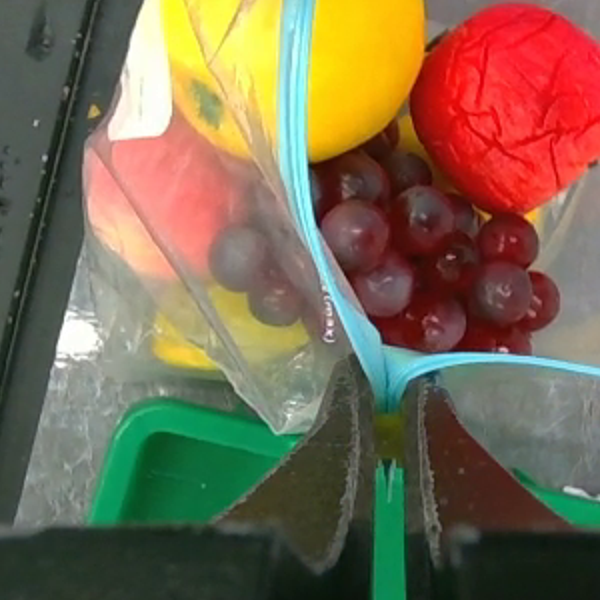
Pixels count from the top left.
Width of the red fruit near (521, 105) please. Use cm.
Answer:
From the image, the width of the red fruit near (521, 105) is estimated at 6.1 cm.
Compute the depth of the red fruit near (521, 105) in camera coordinates. Use cm.
Answer:
Seen from the camera, the red fruit near (521, 105) lies at a depth of 23.7 cm.
